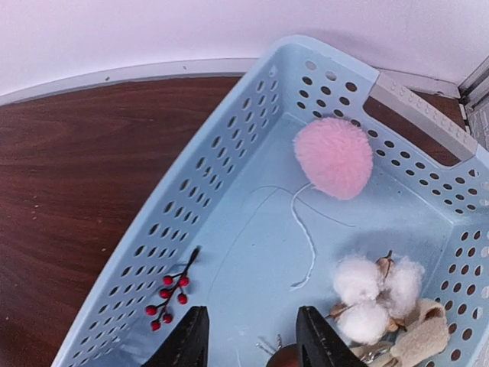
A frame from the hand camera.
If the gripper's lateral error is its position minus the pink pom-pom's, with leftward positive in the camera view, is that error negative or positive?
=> positive
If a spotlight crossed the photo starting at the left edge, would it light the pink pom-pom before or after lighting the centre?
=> after
